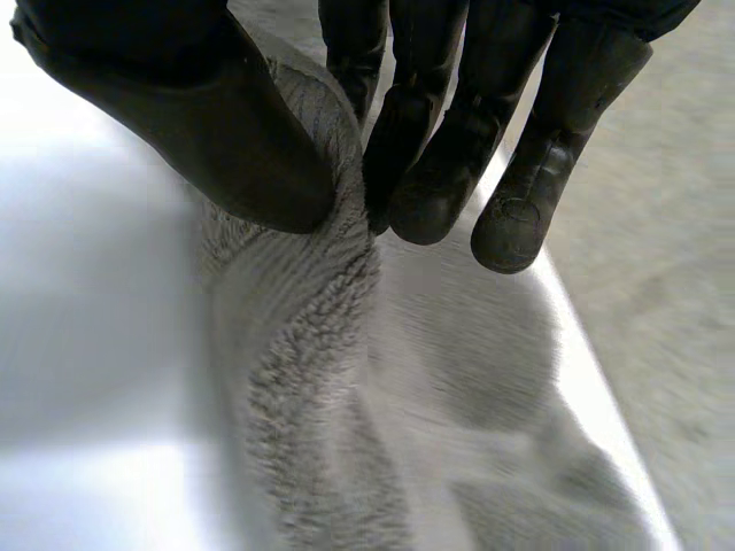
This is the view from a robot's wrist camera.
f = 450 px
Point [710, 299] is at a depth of 0.585 metres.
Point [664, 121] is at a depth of 0.665 metres.
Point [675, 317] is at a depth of 0.604 metres.
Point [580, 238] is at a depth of 0.705 metres.
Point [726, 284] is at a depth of 0.578 metres.
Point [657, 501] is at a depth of 0.564 metres.
